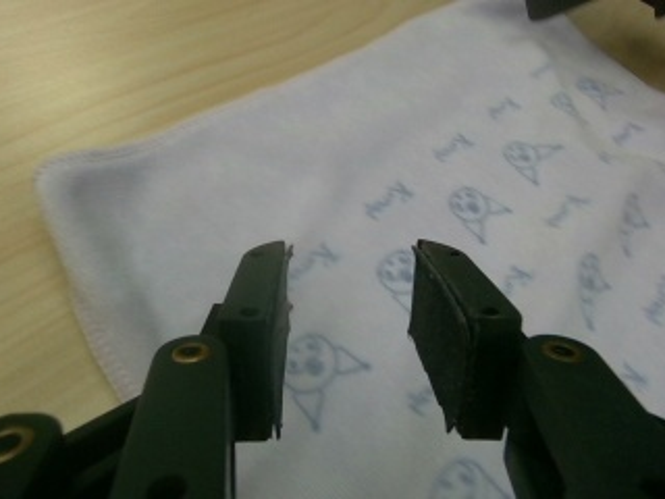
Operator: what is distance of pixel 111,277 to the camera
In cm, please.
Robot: 14.8 centimetres.
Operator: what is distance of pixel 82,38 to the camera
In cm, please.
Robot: 21.0 centimetres.
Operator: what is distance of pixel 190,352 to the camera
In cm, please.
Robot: 6.9 centimetres.
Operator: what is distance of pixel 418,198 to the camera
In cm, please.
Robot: 20.4 centimetres.
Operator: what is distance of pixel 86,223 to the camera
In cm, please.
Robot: 15.7 centimetres.
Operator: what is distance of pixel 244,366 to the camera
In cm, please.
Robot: 7.2 centimetres.
